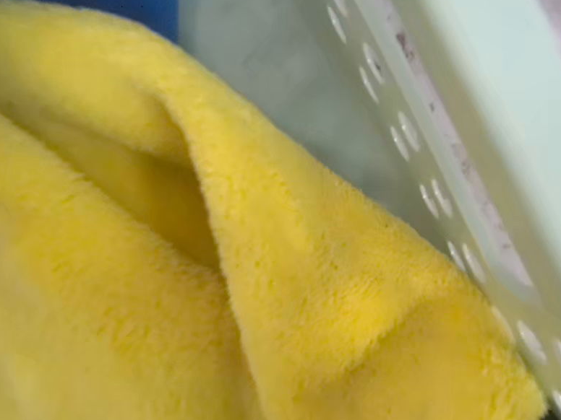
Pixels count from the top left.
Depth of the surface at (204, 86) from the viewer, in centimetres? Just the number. 10.4
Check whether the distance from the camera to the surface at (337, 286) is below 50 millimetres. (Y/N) N
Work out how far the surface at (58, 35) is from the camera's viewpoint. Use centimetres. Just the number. 10.7
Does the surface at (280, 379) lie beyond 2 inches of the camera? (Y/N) Y
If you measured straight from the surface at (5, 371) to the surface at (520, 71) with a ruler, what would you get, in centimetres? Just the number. 11.3
